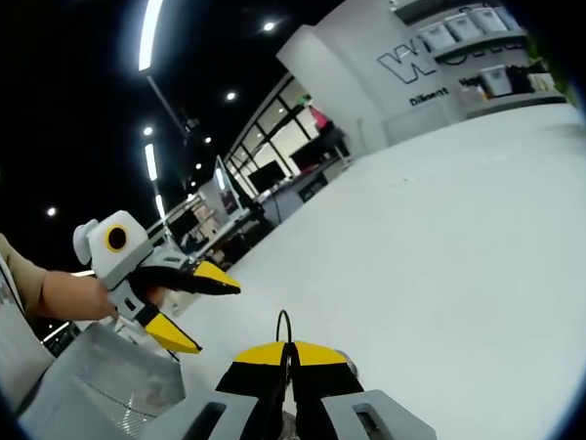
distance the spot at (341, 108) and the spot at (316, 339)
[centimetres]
244.8cm
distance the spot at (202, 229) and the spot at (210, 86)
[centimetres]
277.7cm
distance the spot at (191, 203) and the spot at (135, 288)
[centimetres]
467.3cm
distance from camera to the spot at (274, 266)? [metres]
0.441m
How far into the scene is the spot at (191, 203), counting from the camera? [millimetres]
4291mm
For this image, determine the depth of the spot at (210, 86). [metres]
2.342m
